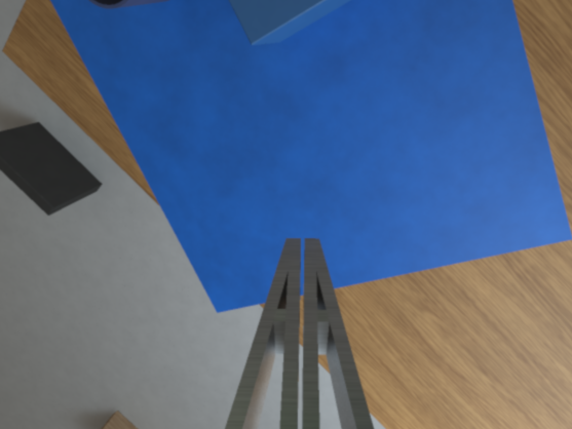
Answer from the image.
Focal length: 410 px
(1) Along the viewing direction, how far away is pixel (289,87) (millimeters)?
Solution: 419mm
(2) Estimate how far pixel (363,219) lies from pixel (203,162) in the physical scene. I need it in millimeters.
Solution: 199mm
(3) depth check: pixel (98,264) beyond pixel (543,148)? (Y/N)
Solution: Y
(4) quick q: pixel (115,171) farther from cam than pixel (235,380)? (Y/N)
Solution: N
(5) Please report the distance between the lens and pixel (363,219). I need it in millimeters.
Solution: 456mm
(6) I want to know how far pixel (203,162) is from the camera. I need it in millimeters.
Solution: 487mm
